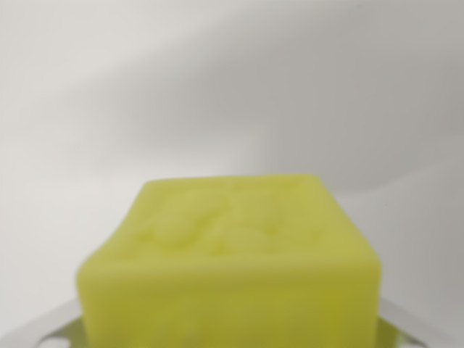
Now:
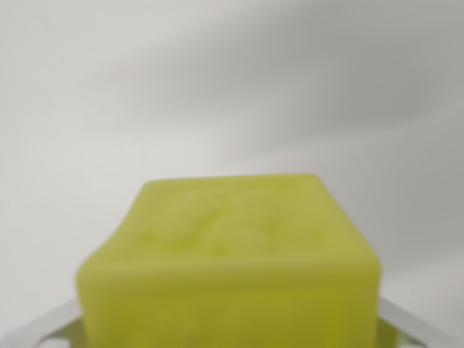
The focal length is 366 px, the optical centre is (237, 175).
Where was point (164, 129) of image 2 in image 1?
[135, 154]
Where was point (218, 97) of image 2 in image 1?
[209, 111]
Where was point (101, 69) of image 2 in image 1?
[46, 72]
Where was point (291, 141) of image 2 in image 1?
[308, 169]
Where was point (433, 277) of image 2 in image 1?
out of view
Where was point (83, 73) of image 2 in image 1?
[21, 78]
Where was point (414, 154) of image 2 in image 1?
out of view
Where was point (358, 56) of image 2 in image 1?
[404, 54]
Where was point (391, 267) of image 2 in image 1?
[438, 331]
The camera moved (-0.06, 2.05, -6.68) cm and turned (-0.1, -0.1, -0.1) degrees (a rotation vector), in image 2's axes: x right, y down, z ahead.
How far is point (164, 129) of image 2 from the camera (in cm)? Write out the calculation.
In image 1: (135, 154)
Lens distortion: small
With the camera's turn undone = (135, 154) rotated by (0.1, 0.1, 0.1) degrees = (136, 153)
Disparity in x = 136 - 164 = -28 px
Pixels from centre = 136 - 237 = -101 px
Depth = (focal length * move right - pixels from centre * move ahead) / disparity = (366 * (-0.06) - (-101) * (-6.68)) / (-28) = (-21.96 - 674.68) / (-28) = -696.64 / (-28) = 24.9 cm
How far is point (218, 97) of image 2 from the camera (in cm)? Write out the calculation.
In image 1: (209, 111)
Lens distortion: small
With the camera's turn undone = (209, 111) rotated by (0.1, 0.1, 0.1) degrees = (210, 110)
Disparity in y = 110 - 97 = 13 px
Pixels from centre = 110 - 175 = -65 px
Depth = (focal length * move down - pixels from centre * move ahead) / disparity = (366 * 2.05 - (-65) * (-6.68)) / 13 = (750.3 - 434.2) / 13 = 316.1 / 13 = 24.3 cm
